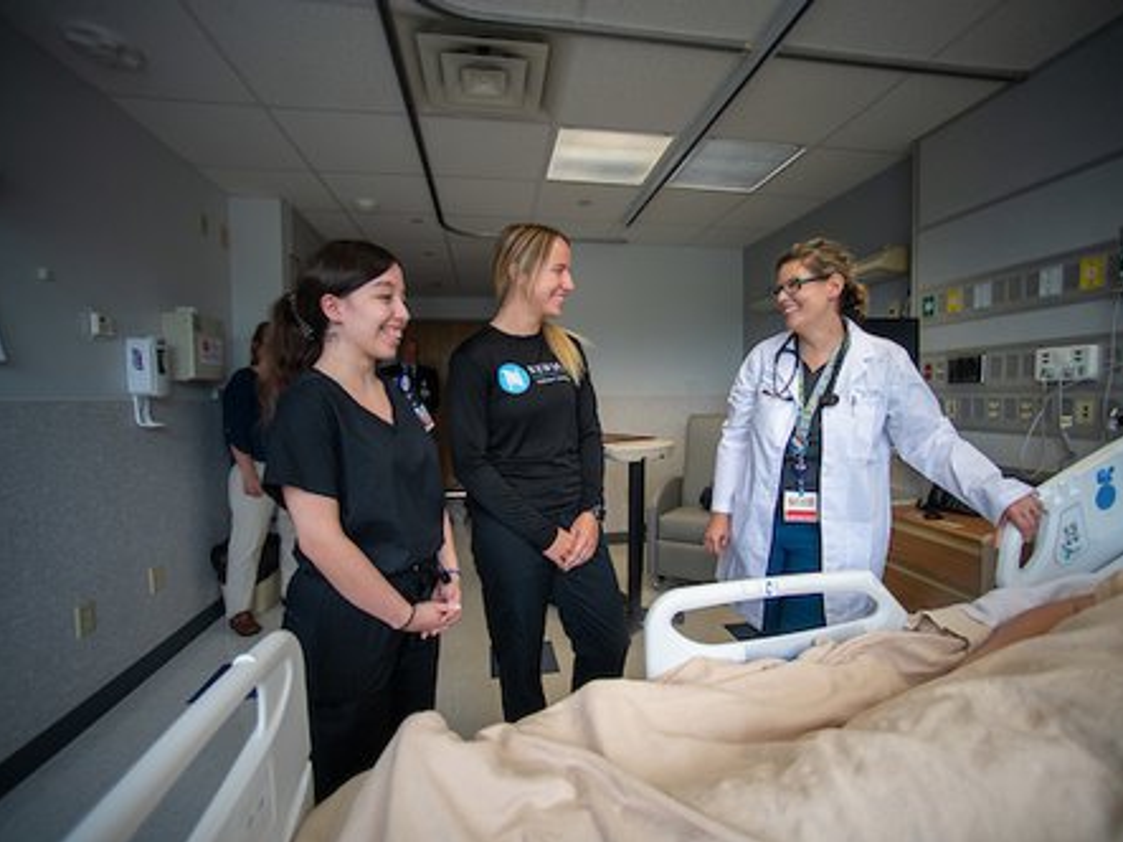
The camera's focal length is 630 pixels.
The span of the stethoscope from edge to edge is 0.18 m.
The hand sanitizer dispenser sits 2.48 m from the camera.
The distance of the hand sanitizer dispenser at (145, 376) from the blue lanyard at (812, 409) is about 2.45 m.
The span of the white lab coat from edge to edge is 0.64 m.
